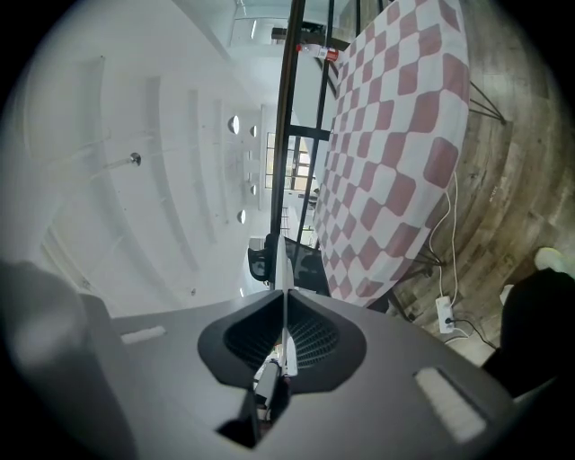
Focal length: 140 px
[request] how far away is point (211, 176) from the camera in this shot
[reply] 429.5 centimeters
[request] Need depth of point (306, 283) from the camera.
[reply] 111.2 centimeters
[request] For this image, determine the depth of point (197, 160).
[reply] 349.8 centimeters
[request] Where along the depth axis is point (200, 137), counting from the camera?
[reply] 326.7 centimeters
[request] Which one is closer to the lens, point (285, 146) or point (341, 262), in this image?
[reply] point (341, 262)
